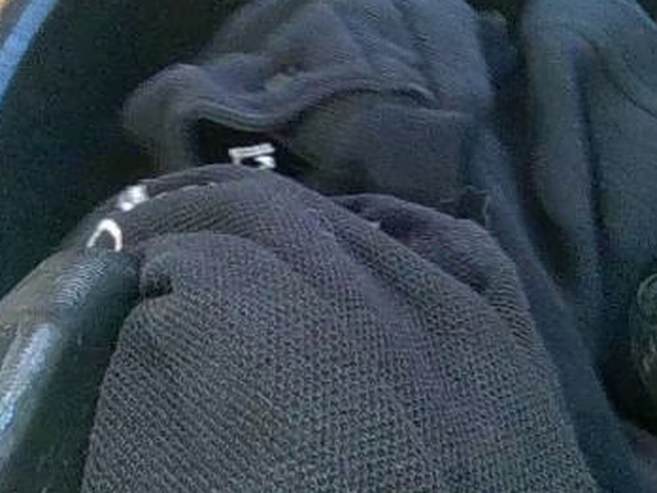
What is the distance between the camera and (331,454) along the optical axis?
8.0 centimetres

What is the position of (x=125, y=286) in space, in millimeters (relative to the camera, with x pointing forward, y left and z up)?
(92, 24, -5)

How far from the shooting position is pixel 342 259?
101 mm

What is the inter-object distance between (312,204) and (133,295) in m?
0.034

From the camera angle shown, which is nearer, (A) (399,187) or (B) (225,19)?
(A) (399,187)

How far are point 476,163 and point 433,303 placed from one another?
7.9cm

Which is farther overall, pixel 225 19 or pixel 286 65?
pixel 225 19

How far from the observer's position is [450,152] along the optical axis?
0.164m

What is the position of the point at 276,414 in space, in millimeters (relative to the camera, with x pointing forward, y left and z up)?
(83, 6, -18)

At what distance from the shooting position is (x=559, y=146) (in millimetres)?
189

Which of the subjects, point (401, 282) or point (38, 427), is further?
point (401, 282)

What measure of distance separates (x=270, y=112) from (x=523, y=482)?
0.107 m

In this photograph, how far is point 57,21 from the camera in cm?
17.9

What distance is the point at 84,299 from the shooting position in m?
0.081

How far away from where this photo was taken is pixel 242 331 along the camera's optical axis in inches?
3.55

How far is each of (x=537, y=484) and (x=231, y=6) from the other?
19.0 cm

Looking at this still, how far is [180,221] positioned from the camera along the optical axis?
124 mm
